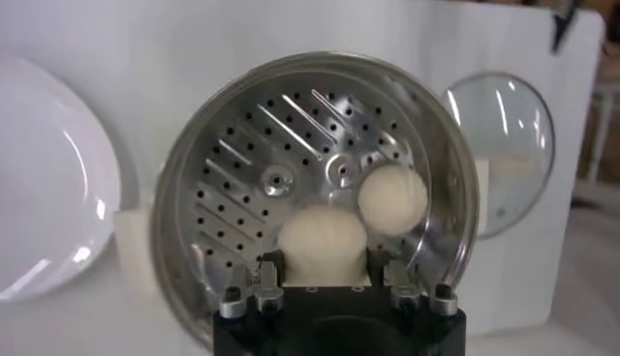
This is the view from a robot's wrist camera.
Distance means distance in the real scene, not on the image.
The straight-line distance between the spot at pixel (198, 192) and the spot at pixel (372, 142) is 18.9 centimetres.
As for the spot at pixel (563, 296) and the spot at pixel (370, 210), the farther away is the spot at pixel (563, 296).
The depth of the spot at pixel (173, 68) is 42.0 centimetres.
Measured point to point, the spot at pixel (351, 297) and the spot at pixel (540, 302) are 69.6 centimetres apart.
The actual distance between the spot at pixel (370, 210) and the spot at pixel (563, 296) is close to 73.9 centimetres.
Comparing the spot at pixel (372, 142) with the spot at pixel (540, 302), the nearer to the camera is the spot at pixel (372, 142).
